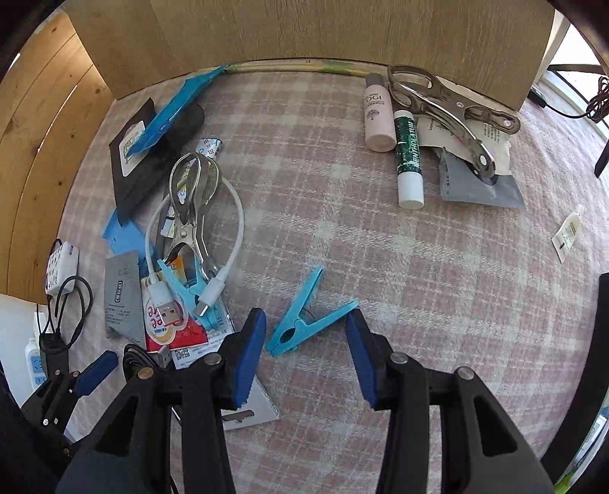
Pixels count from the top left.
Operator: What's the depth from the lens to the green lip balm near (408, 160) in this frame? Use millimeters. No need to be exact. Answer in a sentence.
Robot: The range from the camera to the green lip balm near (408, 160) is 122 mm.
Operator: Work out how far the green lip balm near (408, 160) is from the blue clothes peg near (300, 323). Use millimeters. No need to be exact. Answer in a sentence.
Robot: The distance separating the green lip balm near (408, 160) and the blue clothes peg near (300, 323) is roughly 113 mm.
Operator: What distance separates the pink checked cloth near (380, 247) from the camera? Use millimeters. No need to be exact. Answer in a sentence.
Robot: The camera sees the pink checked cloth near (380, 247) at a depth of 130 mm.
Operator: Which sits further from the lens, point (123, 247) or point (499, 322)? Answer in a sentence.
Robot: Comparing how far point (499, 322) and point (123, 247) are from the camera, the farther is point (123, 247).
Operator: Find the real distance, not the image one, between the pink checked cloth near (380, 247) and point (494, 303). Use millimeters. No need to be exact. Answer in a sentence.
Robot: The straight-line distance between the pink checked cloth near (380, 247) and point (494, 303) is 88 mm.
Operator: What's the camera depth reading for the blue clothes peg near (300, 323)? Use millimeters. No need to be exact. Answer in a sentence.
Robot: The blue clothes peg near (300, 323) lies at roughly 123 mm from the camera.
